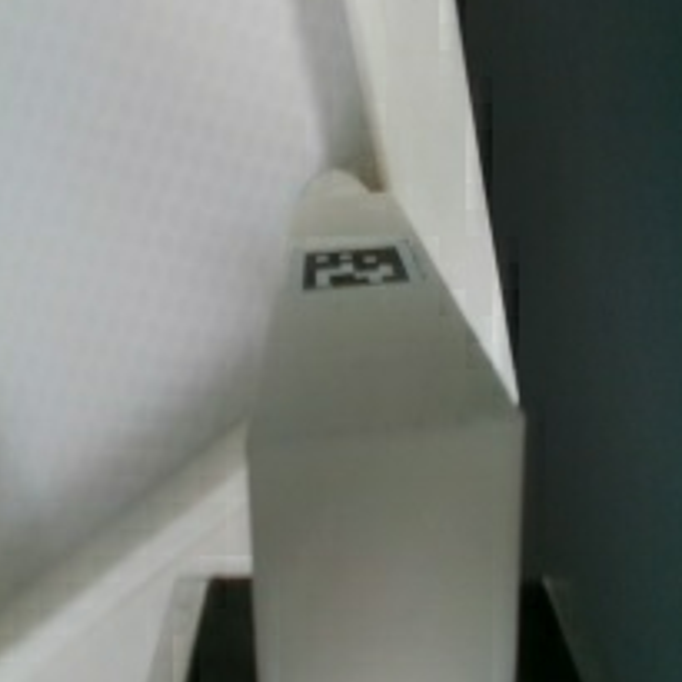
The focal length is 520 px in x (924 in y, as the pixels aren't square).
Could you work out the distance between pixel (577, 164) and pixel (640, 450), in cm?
~7.5cm.
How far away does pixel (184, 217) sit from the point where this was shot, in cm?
~17.8cm.
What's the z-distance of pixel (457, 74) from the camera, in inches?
~6.2in.
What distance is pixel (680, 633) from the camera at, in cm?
~23.4cm.
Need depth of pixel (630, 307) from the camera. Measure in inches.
~8.1in.
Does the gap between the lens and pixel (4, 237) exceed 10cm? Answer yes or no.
Yes.
